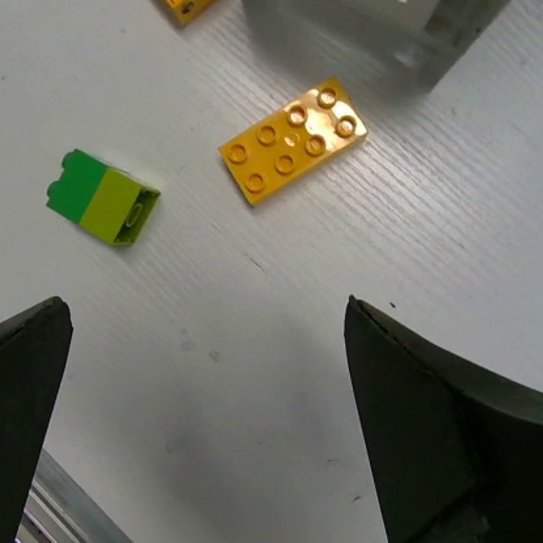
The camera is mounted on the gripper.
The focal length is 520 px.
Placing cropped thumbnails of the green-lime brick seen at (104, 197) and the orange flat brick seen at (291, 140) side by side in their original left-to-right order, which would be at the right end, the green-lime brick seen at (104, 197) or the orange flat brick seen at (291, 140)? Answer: the orange flat brick
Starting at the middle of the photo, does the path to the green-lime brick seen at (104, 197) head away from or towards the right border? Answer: away from
